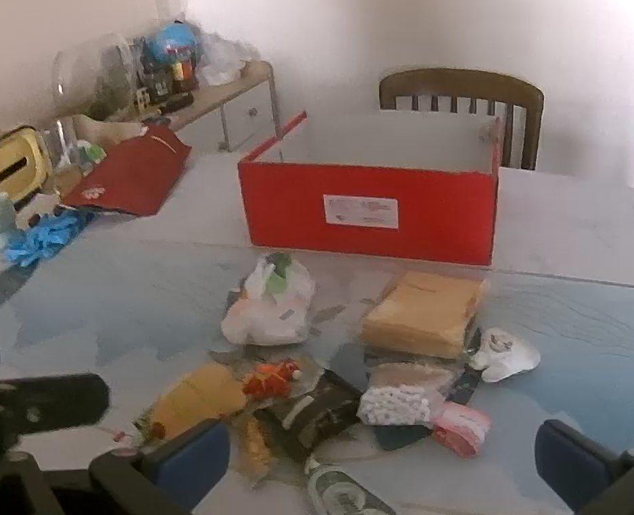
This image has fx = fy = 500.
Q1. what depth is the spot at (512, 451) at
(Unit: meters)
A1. 0.314 m.

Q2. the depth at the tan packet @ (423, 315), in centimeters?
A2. 41.5 cm.

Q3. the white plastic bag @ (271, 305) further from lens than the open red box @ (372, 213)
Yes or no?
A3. No.

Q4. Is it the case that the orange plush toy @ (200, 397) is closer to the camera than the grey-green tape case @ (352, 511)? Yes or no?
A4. No.

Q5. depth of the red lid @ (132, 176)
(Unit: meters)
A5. 0.771 m.

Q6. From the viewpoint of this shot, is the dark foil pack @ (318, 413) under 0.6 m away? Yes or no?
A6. Yes.

